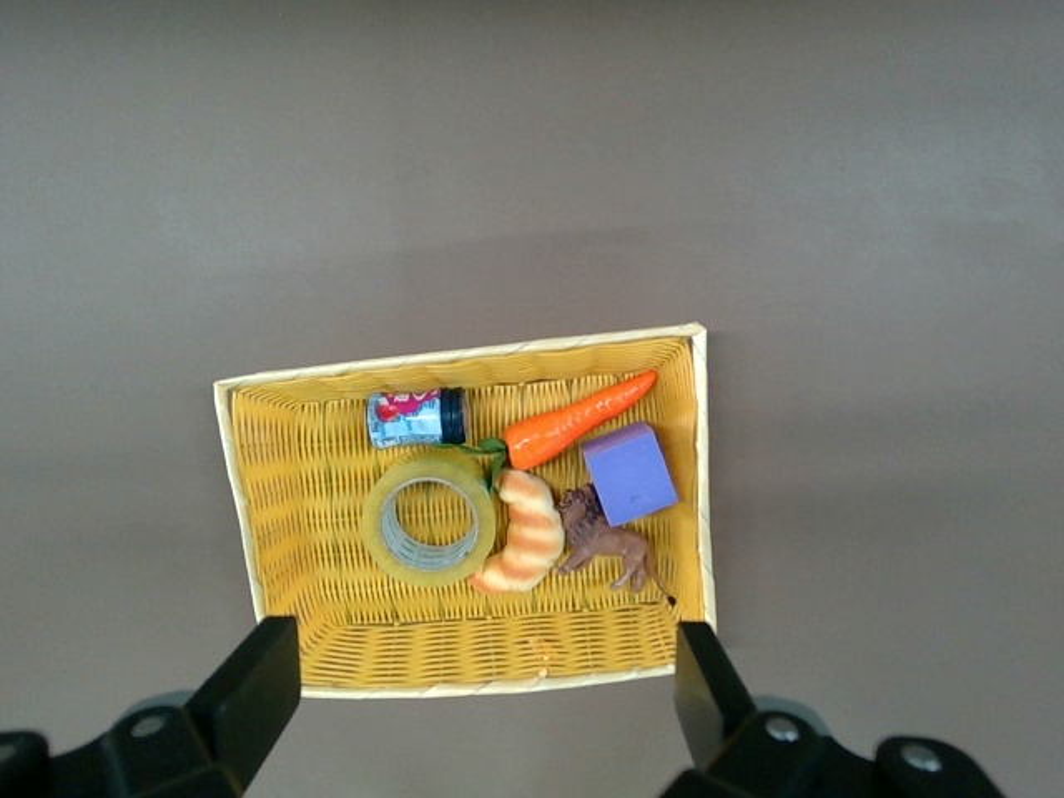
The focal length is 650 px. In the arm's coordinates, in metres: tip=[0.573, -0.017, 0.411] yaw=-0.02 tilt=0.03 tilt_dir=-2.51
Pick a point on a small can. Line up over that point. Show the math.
Small can: at (401, 419)
Going straight down, the gripper lands at: (531, 407)
Offset right in the image ≈ -0.105 m
Offset up in the image ≈ -0.003 m
Image right, in the arm's axes = (cos(yaw), sin(yaw)) = (cos(-0.02), sin(-0.02)) = (1.000, -0.020)
Image up, in the arm's axes = (-sin(yaw), cos(yaw)) = (0.020, 1.000)
Move = offset right * image right + offset up * image up = -0.105 * (1.000, -0.020) + (-0.003) * (0.020, 1.000) = (-0.105, -0.001) m
New position = tip + move = (0.573, -0.017) + (-0.105, -0.001) = (0.468, -0.018) m
Distance to move = sqrt((-0.105)^2 + (-0.001)^2) = 0.105 m
Already lined up (within 0.02 m)? 0.105 >= 0.02, so no
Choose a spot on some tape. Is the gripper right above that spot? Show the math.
Tape: at (411, 561)
Going straight down, the gripper lands at: (531, 407)
Offset right in the image ≈ -0.102 m
Offset up in the image ≈ -0.127 m
Image right, in the arm's axes = (cos(yaw), sin(yaw)) = (cos(-0.02), sin(-0.02)) = (1.000, -0.020)
Image up, in the arm's axes = (-sin(yaw), cos(yaw)) = (0.020, 1.000)
Move = offset right * image right + offset up * image up = -0.102 * (1.000, -0.020) + (-0.127) * (0.020, 1.000) = (-0.105, -0.125) m
New position = tip + move = (0.573, -0.017) + (-0.105, -0.125) = (0.468, -0.142) m
Distance to move = sqrt((-0.105)^2 + (-0.125)^2) = 0.163 m
Lined up (within 0.02 m)? 0.163 >= 0.02, so no
